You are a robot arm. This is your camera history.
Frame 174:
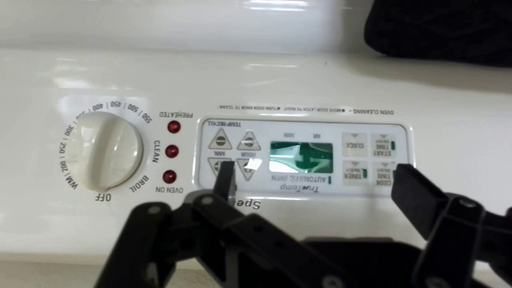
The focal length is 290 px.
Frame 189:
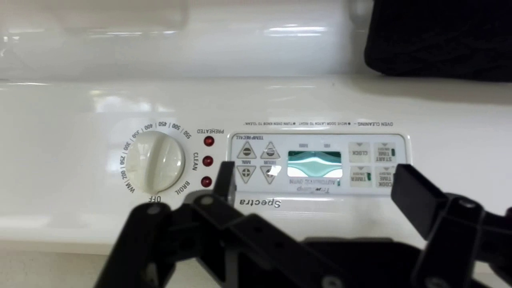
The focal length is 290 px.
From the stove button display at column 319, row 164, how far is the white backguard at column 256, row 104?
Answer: Approximately 0.076 meters.
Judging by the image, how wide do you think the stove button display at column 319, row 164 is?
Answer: Approximately 0.022 meters.
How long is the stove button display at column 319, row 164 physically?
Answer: Approximately 0.044 meters.
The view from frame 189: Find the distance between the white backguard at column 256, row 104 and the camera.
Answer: Approximately 0.261 meters.
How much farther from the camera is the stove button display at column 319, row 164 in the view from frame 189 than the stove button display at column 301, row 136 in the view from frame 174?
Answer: 0.037 meters.
